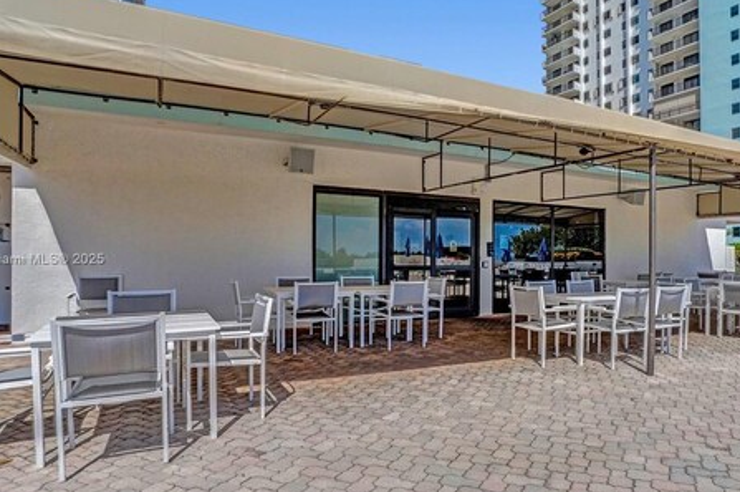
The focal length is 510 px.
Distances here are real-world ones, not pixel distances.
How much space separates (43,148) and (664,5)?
53.6 meters

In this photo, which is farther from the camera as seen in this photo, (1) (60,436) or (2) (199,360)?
(2) (199,360)

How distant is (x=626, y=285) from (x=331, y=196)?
4.96 metres

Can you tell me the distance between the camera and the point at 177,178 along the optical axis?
760cm

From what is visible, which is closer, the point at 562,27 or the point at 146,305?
the point at 146,305

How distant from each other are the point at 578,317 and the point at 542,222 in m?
5.65

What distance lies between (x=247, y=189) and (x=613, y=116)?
5.30 metres

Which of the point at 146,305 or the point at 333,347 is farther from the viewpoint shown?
the point at 333,347

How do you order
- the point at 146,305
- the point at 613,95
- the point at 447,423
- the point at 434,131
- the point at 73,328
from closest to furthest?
the point at 73,328
the point at 447,423
the point at 146,305
the point at 434,131
the point at 613,95

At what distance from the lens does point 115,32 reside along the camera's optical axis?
116 inches

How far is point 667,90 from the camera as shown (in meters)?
44.2

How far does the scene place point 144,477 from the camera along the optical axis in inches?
112

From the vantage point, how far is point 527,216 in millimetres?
10418

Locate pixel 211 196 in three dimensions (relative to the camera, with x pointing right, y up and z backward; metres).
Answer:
(-2.27, 0.72, -7.76)

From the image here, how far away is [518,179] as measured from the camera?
1005cm

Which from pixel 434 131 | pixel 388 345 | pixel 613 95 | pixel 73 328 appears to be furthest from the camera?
pixel 613 95

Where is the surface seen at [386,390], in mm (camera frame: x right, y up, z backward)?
(162, -1278, -4505)

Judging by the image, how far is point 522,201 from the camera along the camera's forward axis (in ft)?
33.2

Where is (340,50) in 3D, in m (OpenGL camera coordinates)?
(-0.18, 1.30, -3.48)

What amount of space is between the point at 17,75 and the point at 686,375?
724cm

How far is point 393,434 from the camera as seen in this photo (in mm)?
3383

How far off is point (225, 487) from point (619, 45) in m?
59.5

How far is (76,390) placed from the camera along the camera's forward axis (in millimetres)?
3153
